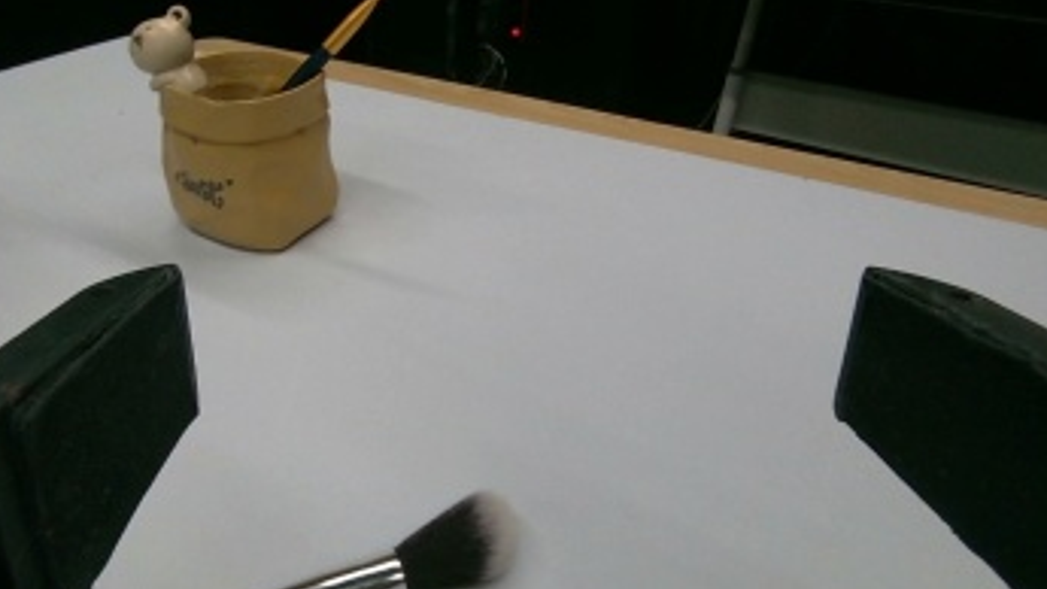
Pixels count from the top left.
[request] Turning the camera which way, right or left, would fail to move the tan pouch-shaped cup toward the centre of the frame? Format: JSON
[reply] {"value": "right"}
[request] After the wrist spins the camera 180 degrees about its viewing axis, where does the tan pouch-shaped cup appear, right or left? Format: JSON
[reply] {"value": "right"}
